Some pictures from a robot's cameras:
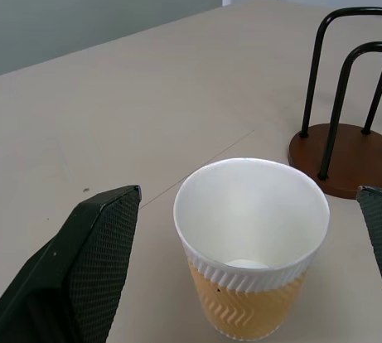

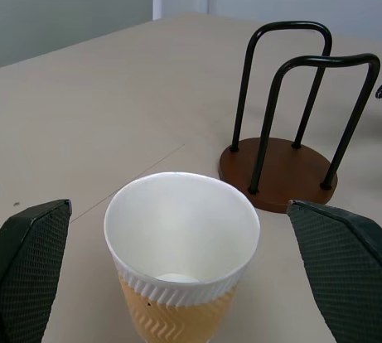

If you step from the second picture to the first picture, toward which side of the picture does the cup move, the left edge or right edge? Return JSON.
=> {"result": "right edge"}
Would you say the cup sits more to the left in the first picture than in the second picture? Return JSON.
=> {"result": "no"}
